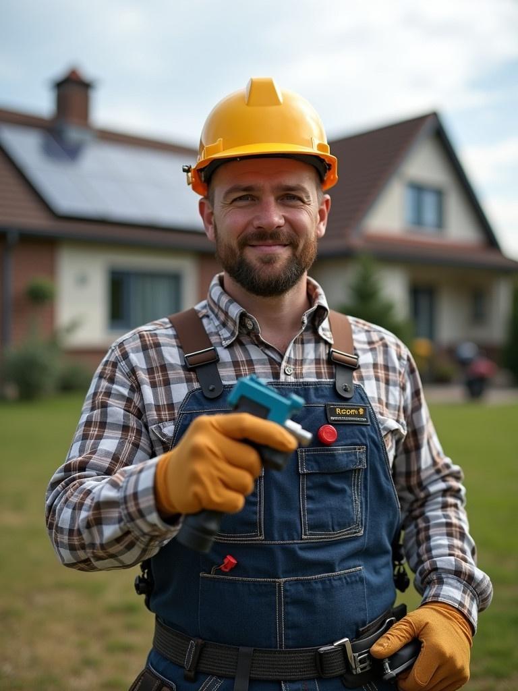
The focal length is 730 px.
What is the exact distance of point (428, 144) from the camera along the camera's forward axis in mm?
19672

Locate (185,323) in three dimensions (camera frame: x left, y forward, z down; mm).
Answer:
(218, 2168, -65)

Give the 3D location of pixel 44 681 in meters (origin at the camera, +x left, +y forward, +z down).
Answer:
(1.05, 3.62, 1.66)

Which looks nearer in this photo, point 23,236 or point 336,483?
point 336,483

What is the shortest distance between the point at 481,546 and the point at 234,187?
13.0 ft

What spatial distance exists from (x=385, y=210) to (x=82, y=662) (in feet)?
53.6

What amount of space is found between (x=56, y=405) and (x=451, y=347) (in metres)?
11.8

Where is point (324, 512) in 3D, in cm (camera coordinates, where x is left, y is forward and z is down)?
(-17, 192, 44)

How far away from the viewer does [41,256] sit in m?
14.6

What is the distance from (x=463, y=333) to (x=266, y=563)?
20079mm

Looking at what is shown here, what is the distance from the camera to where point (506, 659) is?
147 inches

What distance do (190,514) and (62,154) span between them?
16808 millimetres

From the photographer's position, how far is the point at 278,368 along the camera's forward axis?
2.16m

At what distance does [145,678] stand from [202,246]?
47.6ft

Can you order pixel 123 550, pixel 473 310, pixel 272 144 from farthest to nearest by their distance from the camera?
pixel 473 310
pixel 272 144
pixel 123 550

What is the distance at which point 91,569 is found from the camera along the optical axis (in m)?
1.83

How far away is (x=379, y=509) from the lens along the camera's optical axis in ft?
6.79

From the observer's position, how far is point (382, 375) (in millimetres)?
2266

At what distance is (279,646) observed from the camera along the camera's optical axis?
6.07 ft

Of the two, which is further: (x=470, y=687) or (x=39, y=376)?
(x=39, y=376)

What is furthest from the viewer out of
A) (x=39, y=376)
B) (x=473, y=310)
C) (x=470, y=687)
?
(x=473, y=310)

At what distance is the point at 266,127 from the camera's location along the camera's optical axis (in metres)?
2.15

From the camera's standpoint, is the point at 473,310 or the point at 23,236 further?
the point at 473,310
